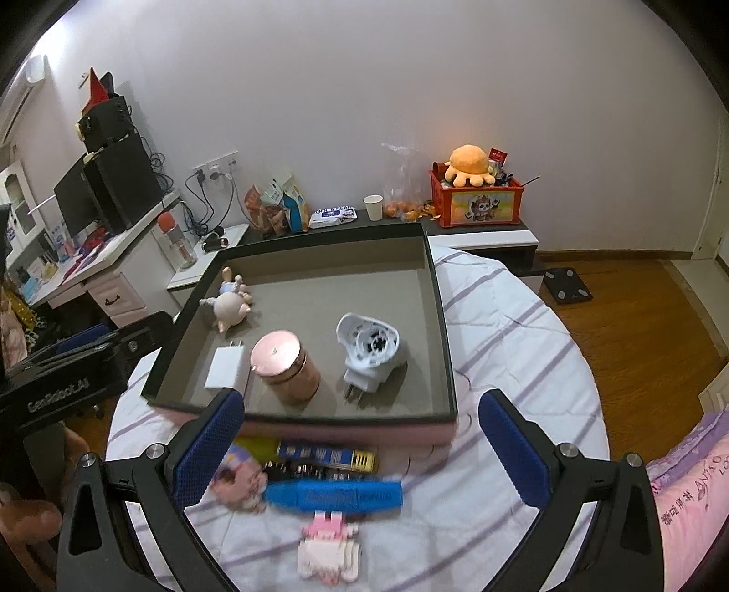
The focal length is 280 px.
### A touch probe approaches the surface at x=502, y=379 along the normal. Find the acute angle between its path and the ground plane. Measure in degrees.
90 degrees

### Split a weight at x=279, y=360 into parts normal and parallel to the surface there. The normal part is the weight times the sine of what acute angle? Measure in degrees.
87 degrees

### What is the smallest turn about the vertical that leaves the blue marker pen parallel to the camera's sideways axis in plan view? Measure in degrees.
2 degrees

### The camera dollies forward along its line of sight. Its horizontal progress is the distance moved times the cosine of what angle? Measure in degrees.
43 degrees

